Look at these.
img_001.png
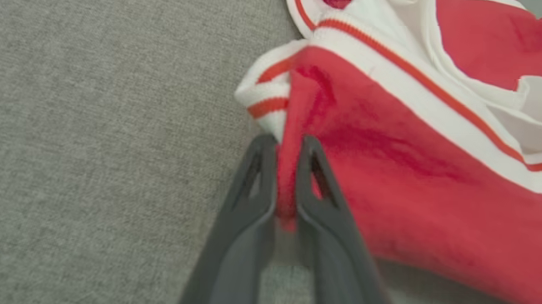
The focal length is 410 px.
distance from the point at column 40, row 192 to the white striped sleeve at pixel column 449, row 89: 13.7 cm
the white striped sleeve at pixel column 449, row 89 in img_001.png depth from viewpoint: 13.5 cm
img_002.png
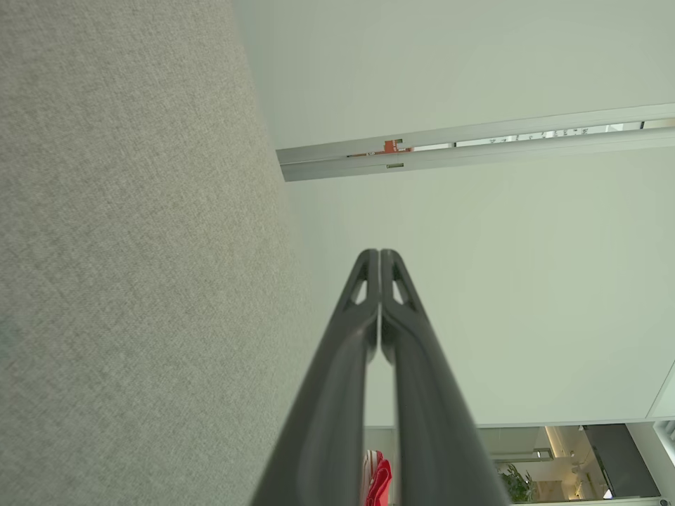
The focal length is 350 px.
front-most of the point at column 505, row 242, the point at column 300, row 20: The point at column 300, row 20
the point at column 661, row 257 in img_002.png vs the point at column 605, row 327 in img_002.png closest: The point at column 661, row 257 in img_002.png
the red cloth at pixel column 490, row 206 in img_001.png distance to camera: 14.3 cm
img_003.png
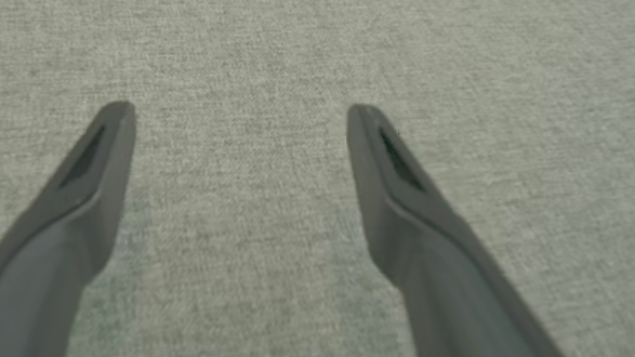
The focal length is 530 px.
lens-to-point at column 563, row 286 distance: 13.7 cm
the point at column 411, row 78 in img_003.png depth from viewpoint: 16.3 cm
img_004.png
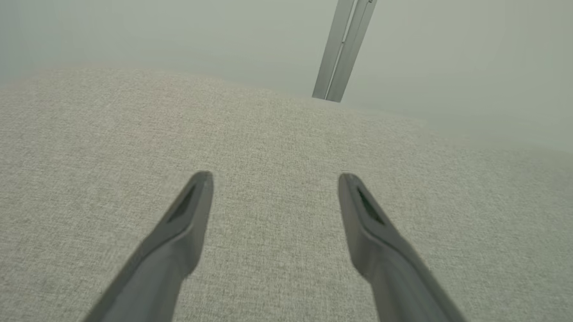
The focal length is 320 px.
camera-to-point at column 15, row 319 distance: 14.2 cm
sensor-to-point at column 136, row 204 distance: 21.2 cm
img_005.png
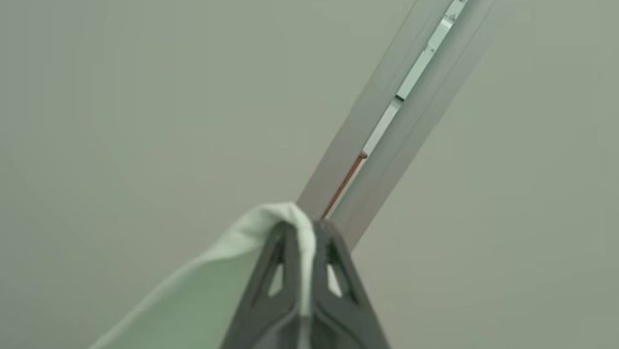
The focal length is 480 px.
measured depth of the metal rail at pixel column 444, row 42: 44.7 cm
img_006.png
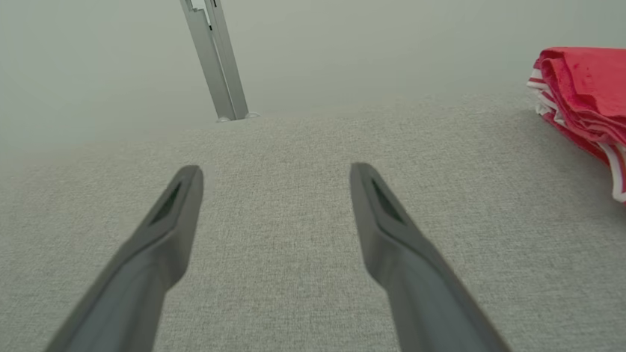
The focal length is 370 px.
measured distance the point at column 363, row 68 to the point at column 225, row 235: 53.9 cm
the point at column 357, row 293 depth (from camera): 22.9 cm
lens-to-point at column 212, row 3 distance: 65.4 cm
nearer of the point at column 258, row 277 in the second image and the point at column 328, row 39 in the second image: The point at column 258, row 277 in the second image
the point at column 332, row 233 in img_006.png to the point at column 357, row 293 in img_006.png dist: 4.9 cm
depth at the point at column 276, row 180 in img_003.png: 12.9 cm
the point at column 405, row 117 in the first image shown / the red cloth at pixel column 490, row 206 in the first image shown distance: 4.9 cm
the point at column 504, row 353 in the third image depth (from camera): 6.7 cm
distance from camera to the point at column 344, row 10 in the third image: 17.6 cm
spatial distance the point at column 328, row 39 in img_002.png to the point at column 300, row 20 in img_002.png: 5.6 cm
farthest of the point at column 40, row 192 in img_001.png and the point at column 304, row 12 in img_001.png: The point at column 304, row 12 in img_001.png
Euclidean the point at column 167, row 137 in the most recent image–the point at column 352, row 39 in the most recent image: 41.0 cm
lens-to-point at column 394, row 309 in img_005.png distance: 49.8 cm
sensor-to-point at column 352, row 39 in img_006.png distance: 69.1 cm
